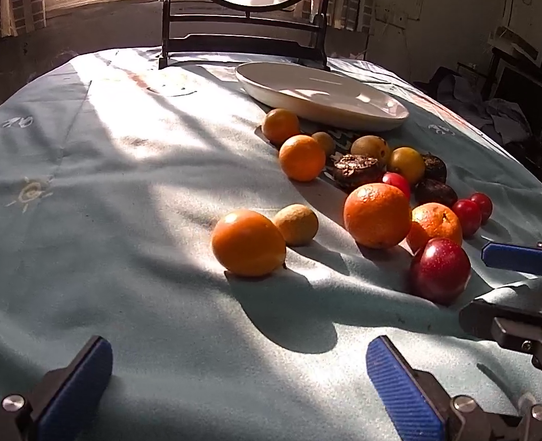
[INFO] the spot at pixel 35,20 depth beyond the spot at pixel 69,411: 0.69 meters
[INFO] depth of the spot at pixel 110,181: 0.22 meters
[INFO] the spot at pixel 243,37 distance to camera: 0.61 meters
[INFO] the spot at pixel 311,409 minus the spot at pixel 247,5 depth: -0.46 meters
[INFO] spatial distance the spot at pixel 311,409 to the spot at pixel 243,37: 0.70 meters
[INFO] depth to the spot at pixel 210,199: 0.22 meters
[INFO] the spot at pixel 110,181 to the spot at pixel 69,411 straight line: 0.19 meters
